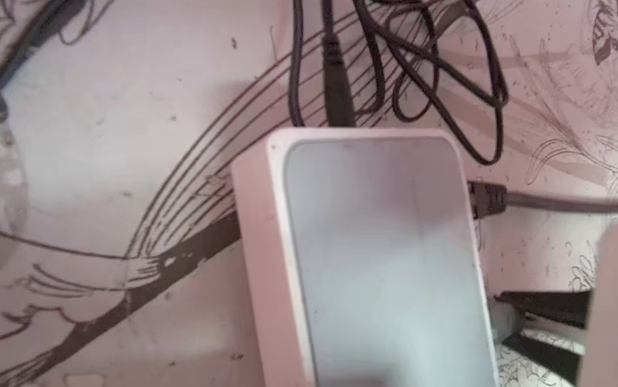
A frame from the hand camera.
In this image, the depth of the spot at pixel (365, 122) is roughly 14.1 cm.
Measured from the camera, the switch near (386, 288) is 9.9 cm away.
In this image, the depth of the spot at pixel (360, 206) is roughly 10.0 cm.
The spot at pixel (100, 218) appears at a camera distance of 10.2 cm.
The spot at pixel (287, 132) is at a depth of 9.4 cm.
